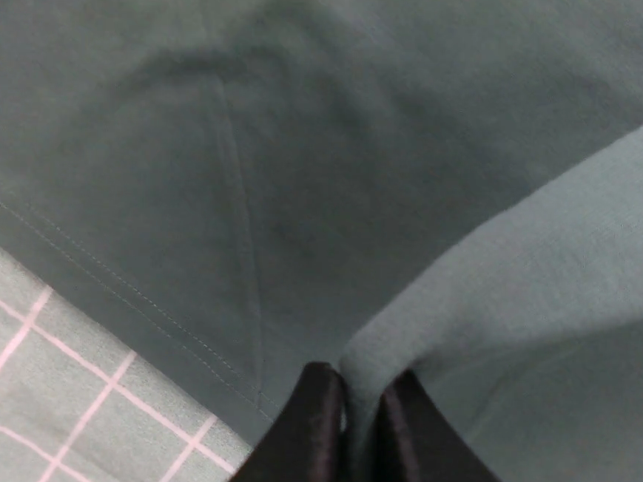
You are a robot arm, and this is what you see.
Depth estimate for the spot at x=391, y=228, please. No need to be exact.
23cm
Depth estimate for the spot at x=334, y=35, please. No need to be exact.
21cm
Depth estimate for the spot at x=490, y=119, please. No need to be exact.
21cm
